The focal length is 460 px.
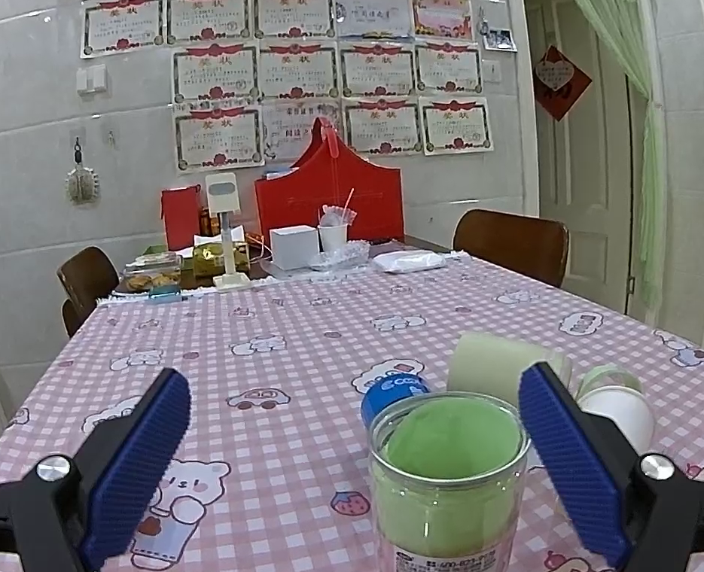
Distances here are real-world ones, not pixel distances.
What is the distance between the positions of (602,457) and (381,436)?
0.128m

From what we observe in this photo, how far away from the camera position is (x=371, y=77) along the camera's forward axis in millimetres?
1439

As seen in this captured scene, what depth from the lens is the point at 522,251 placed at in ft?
3.479

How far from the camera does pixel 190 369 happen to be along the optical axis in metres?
0.571

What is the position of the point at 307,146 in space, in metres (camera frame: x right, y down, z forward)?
(-0.143, -0.445, 1.438)

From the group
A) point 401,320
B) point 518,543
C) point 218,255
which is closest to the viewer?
point 518,543

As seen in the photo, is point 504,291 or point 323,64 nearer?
point 504,291

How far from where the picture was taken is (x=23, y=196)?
1.206 m

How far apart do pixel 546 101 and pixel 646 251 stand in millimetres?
999

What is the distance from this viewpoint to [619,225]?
2190 mm

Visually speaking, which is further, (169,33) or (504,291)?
(169,33)

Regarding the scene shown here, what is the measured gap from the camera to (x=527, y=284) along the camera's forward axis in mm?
817

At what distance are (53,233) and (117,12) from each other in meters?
0.740

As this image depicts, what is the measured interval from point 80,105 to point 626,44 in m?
2.275

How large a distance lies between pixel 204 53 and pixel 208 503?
1345 mm

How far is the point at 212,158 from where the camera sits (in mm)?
1363

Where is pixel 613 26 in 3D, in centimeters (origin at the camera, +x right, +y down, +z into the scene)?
(120.7, -115.7, 163.8)

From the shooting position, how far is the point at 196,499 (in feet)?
1.081

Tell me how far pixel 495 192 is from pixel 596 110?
3.401 ft

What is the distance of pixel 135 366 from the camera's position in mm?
572

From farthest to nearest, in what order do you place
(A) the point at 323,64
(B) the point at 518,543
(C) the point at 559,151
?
(C) the point at 559,151
(A) the point at 323,64
(B) the point at 518,543

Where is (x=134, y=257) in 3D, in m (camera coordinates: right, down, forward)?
(-0.690, -0.082, 1.363)
